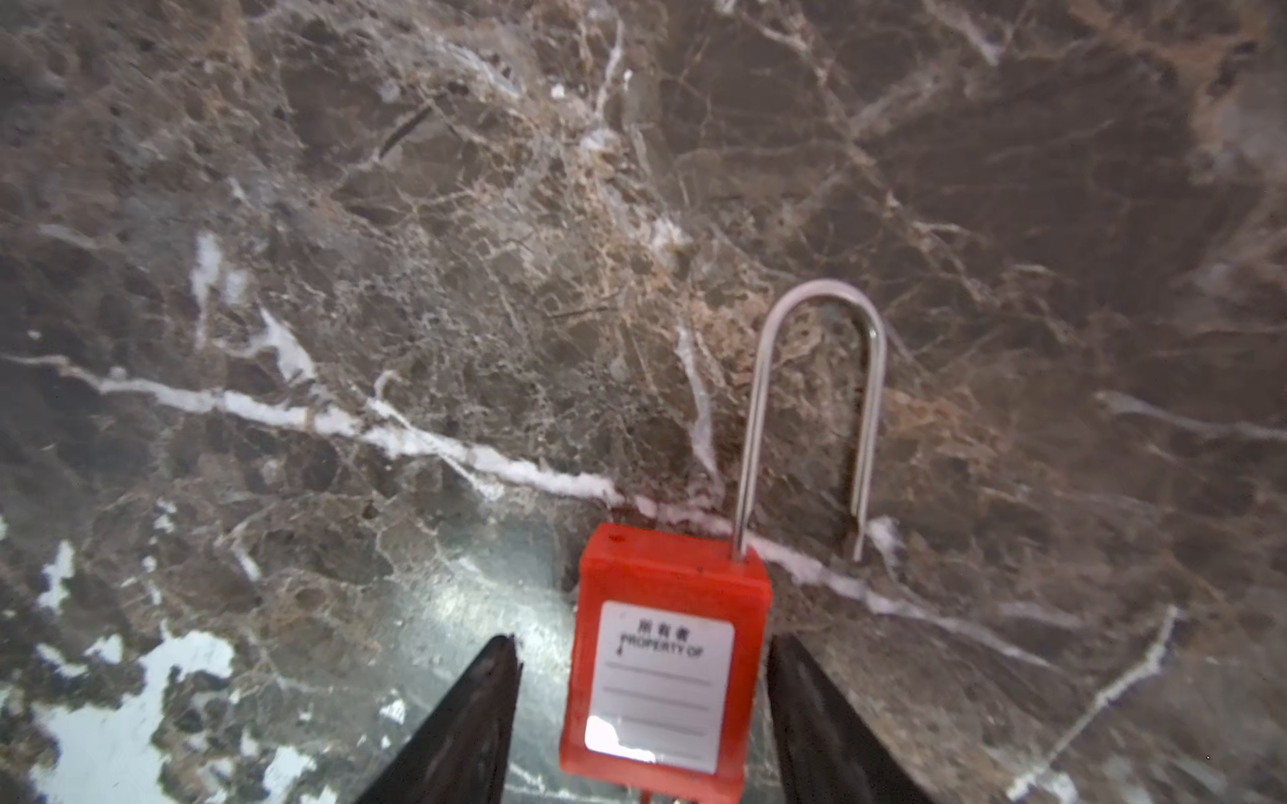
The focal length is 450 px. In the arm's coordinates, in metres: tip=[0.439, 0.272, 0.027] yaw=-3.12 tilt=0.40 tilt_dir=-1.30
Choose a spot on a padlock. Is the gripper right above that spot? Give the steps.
Padlock: pixel (676, 595)
Spot straight below the gripper: (635, 661)
Gap right in the picture ≈ 0.009 m
Gap up in the picture ≈ 0.015 m
Picture right, in the arm's axes = (cos(yaw), sin(yaw)) = (cos(-3.12), sin(-3.12)) = (-1.000, -0.022)
Picture up, in the arm's axes = (-sin(yaw), cos(yaw)) = (0.022, -1.000)
Move = gap right × picture right + gap up × picture up = 0.009 × (-1.000, -0.022) + 0.015 × (0.022, -1.000) = (-0.009, -0.015) m
New position = tip + move = (0.439, 0.272) + (-0.009, -0.015) = (0.430, 0.257) m
Distance to move = √((-0.009)² + (-0.015)²) = 0.017 m
Lined up (within 0.02 m)? 0.017 < 0.02, so yes
